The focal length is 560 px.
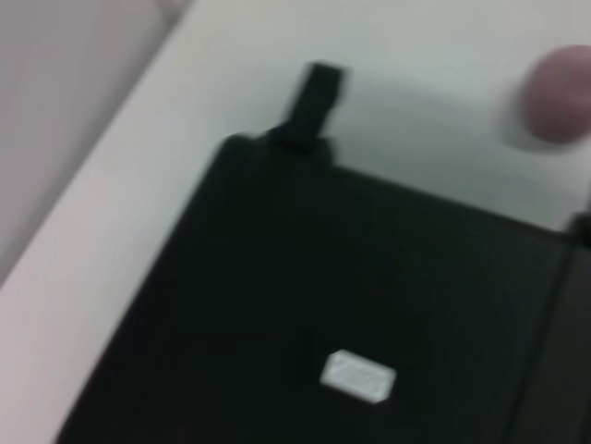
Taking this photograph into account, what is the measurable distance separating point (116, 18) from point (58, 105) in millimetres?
97

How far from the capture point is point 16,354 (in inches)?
20.18

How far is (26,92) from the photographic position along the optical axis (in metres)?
0.472

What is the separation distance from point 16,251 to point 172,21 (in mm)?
275

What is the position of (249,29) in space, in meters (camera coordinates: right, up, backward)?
(-0.044, 0.194, -0.554)

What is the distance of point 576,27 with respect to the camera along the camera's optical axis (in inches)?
19.42

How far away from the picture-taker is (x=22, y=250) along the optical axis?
552 millimetres

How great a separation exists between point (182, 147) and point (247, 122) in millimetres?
66

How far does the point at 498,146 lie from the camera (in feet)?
1.602

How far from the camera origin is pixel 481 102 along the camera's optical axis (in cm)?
49.9

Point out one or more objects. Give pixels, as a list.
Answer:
- lid (351,277)
- peach (558,92)

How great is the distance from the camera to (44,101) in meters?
0.493

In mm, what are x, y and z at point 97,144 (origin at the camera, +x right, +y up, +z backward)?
(-191, 81, -551)

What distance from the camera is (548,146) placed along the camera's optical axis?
479 mm

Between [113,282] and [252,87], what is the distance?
0.731 ft
